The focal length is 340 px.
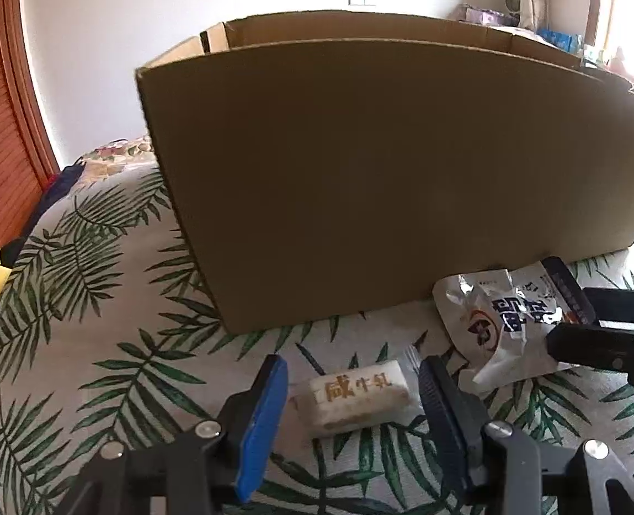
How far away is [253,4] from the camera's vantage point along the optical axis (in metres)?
1.417

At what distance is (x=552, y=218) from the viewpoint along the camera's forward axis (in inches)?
5.45

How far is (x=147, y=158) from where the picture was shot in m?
0.903

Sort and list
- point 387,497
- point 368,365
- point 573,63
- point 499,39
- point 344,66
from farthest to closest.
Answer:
point 499,39, point 573,63, point 368,365, point 387,497, point 344,66

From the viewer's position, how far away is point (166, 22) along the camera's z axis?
1.348 metres

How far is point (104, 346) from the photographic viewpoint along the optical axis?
0.504 ft

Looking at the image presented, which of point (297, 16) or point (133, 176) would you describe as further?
point (133, 176)

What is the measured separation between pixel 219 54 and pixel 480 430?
11.4 cm

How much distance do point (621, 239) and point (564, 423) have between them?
0.156 m

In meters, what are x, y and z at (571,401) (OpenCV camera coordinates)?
(0.118, 0.067, 0.115)

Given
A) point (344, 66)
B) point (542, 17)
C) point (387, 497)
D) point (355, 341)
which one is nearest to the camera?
point (344, 66)

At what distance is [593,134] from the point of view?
0.102 meters

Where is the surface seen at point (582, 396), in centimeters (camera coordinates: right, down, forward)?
(12.6, 6.6, 11.5)

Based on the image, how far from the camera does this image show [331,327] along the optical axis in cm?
15.8

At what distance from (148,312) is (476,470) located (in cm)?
17.1

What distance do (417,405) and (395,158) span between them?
0.097 m

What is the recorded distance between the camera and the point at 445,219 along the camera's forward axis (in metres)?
0.126

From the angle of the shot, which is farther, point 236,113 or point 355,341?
point 355,341

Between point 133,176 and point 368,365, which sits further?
point 133,176

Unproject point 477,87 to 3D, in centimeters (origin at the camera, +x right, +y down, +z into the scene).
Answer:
(4.7, -5.3, 8.6)

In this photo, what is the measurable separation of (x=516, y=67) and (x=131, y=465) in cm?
15.6

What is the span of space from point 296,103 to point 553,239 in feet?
0.505

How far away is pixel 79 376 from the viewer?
0.140 meters
